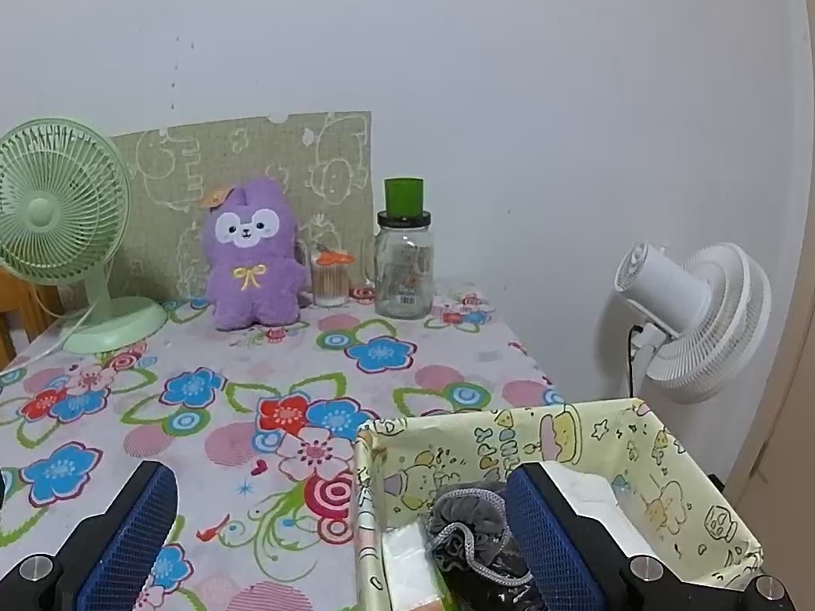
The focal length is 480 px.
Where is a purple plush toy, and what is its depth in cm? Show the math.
Location: (258, 278)
Opposite edges: (205, 257), (294, 249)
Apparent size = sqrt((294 - 205)^2 + (257 - 249)^2) = 89 px
Actual size: about 12.6 cm
Distance = focal length * actual size / apparent size = 480 * 12.6 / 89 = 68.0 cm
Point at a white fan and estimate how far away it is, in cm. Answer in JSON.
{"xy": [705, 310], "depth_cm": 59.9}
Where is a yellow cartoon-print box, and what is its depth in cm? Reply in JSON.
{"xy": [406, 458], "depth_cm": 28.2}
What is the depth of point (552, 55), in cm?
62.6
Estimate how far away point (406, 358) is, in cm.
54.9
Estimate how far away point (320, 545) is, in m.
0.313
